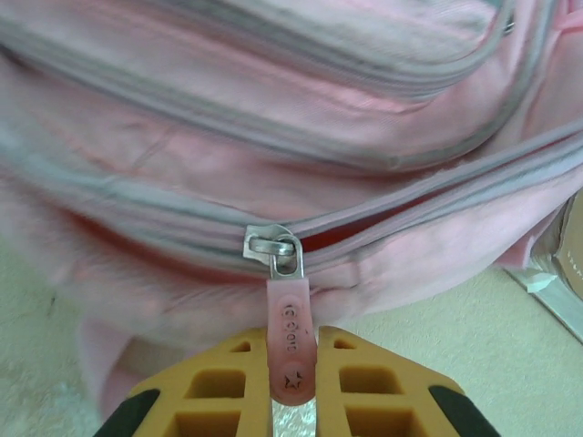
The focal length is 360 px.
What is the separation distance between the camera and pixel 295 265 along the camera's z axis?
0.103 metres

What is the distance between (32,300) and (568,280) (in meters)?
0.236

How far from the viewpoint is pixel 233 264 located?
4.67 inches

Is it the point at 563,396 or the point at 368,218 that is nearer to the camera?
the point at 368,218

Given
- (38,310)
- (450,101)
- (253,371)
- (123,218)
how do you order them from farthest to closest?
(450,101) → (38,310) → (123,218) → (253,371)

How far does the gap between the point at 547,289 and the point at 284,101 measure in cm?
16.0

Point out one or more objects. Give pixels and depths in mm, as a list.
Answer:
- silver slider (271,245): 106 mm

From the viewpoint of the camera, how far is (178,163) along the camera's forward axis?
0.137m

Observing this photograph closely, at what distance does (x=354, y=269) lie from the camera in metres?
0.119

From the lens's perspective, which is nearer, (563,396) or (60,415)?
(60,415)

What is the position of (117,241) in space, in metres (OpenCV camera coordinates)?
(-0.060, 0.009, 0.124)

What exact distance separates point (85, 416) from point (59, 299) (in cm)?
4.6

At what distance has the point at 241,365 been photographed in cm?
7.3

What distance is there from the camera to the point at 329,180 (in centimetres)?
15.5

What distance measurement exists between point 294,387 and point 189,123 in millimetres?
104

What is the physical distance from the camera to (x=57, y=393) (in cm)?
13.5

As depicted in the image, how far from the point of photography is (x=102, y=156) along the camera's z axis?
13.0cm

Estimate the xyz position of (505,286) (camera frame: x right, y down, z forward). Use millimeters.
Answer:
(115, 37, 187)
